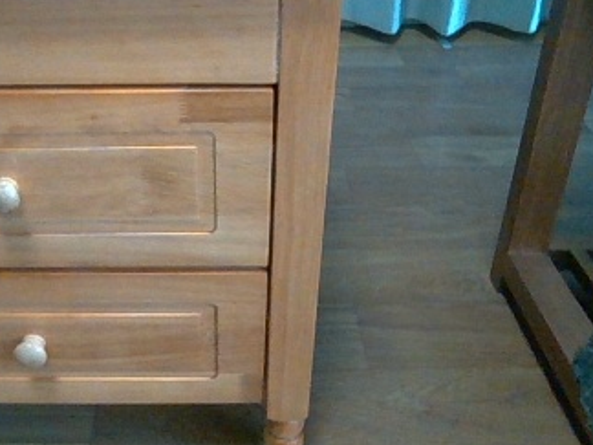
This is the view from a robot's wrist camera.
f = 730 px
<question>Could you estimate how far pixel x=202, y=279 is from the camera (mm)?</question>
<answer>546mm.</answer>
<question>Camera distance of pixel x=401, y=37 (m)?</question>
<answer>1.634m.</answer>
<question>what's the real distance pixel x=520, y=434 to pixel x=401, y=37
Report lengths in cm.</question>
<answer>107.3cm.</answer>
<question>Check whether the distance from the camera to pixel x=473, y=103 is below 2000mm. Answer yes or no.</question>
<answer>Yes.</answer>
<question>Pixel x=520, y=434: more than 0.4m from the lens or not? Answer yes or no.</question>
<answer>Yes.</answer>
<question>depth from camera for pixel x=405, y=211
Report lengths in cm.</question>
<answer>106.8cm.</answer>
